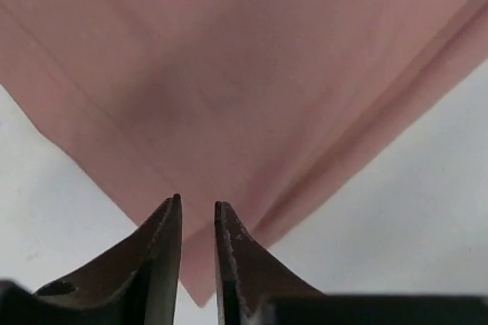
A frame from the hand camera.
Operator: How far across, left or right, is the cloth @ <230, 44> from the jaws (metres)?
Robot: 0.012 m to the right
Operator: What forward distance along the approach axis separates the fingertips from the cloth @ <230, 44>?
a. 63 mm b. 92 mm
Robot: b.
